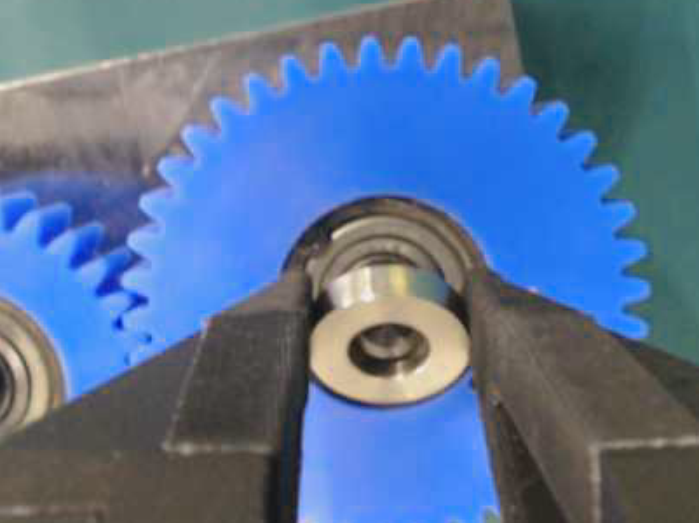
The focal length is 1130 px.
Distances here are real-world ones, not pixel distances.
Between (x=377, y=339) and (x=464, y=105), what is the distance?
0.038 m

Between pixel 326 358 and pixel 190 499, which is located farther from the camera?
pixel 326 358

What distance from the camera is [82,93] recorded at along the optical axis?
213 millimetres

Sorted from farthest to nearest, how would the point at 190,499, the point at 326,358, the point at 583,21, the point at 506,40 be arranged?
the point at 583,21 > the point at 506,40 > the point at 326,358 > the point at 190,499

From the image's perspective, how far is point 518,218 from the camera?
0.579 feet

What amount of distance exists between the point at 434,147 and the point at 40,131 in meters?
0.082

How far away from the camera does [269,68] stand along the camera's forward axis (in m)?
0.213

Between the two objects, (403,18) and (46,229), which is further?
(403,18)

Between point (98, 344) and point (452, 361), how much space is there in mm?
56

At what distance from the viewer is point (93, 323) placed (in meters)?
0.179

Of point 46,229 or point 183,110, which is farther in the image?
point 183,110

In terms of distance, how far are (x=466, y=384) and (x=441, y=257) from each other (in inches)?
0.81

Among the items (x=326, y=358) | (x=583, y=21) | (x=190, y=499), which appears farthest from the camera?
(x=583, y=21)

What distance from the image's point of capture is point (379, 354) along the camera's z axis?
0.575ft

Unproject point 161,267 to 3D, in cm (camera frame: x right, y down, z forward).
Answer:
(-3.0, 0.1, 17.8)

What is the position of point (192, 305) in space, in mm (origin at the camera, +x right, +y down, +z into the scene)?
(-25, 7, 179)

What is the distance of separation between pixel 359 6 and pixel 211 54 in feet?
0.126

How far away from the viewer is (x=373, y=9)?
0.695ft

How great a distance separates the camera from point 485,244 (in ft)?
0.581

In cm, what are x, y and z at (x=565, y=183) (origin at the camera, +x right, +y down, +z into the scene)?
(3.3, -1.2, 17.5)

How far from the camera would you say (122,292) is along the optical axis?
0.181 meters

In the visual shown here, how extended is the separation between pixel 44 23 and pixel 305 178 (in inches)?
3.56

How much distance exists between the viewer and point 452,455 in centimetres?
18.1
